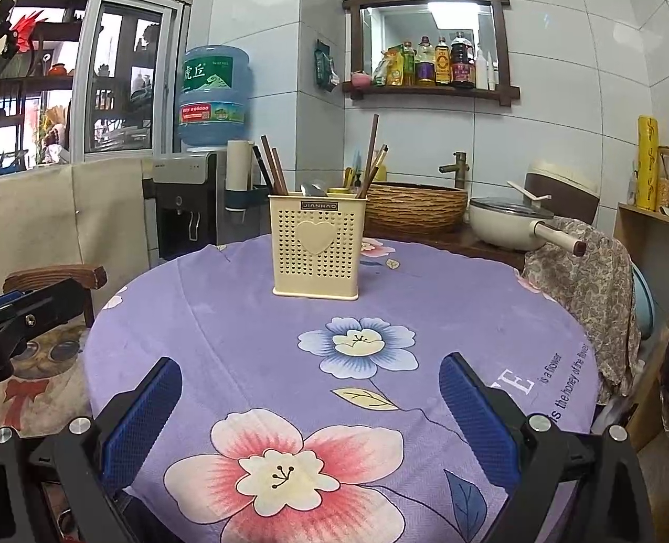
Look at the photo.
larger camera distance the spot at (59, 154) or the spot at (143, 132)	The spot at (143, 132).
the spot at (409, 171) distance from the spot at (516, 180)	47.5 centimeters.
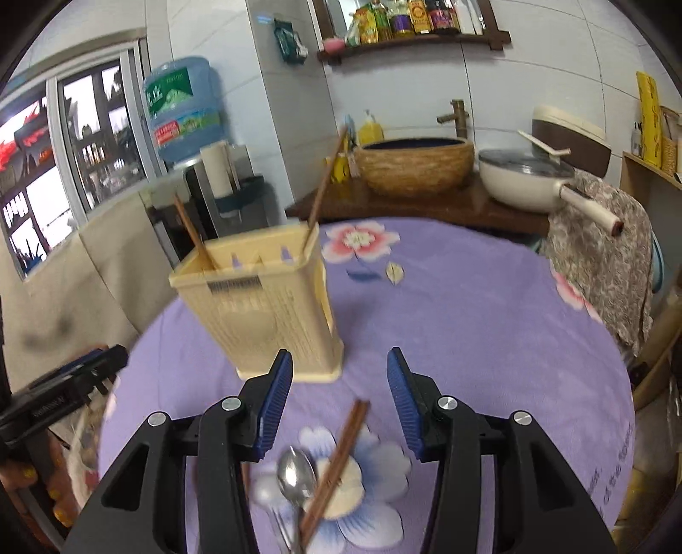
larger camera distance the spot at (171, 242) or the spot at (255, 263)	The spot at (171, 242).
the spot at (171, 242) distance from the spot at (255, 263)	90.3 centimeters.
